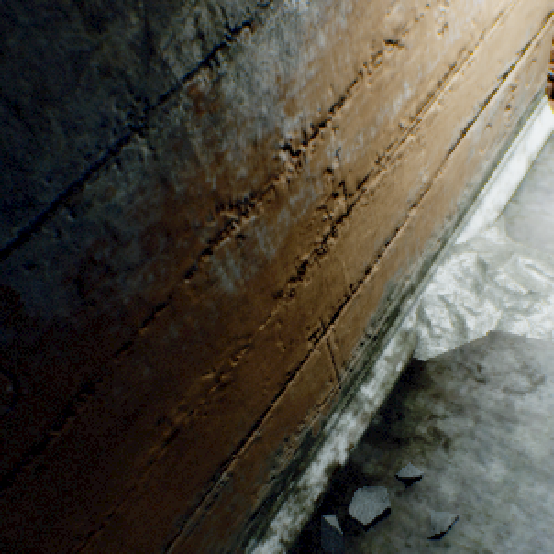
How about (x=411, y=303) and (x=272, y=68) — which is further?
(x=411, y=303)

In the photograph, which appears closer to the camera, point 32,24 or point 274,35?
point 32,24

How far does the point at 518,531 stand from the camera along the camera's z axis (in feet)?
6.30

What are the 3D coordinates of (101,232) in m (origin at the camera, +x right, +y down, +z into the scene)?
(-0.31, -0.07, 1.13)

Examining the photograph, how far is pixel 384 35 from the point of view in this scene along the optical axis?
171cm

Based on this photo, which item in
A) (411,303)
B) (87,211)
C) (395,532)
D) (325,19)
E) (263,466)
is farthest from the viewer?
(411,303)

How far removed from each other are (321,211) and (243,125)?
44 centimetres

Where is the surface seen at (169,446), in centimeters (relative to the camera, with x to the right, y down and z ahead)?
(-27, 43, 146)

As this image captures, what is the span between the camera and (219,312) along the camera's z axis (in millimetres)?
1470

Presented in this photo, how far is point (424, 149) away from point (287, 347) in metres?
0.91

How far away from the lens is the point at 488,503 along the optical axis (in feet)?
6.60

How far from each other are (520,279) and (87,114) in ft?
6.80

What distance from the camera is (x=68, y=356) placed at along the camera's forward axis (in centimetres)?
114

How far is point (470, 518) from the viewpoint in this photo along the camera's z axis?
6.54ft

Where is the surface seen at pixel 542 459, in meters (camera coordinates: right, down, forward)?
(1.02, 0.70, 2.07)

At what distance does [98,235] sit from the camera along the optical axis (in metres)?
1.12

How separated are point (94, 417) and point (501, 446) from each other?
1596mm

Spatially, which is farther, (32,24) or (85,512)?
(85,512)

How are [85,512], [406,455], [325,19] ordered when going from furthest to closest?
[406,455] → [325,19] → [85,512]

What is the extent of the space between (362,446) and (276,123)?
4.56ft

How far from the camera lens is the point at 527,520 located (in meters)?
1.94

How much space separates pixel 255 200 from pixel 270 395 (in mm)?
638

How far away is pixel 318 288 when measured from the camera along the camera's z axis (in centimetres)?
184
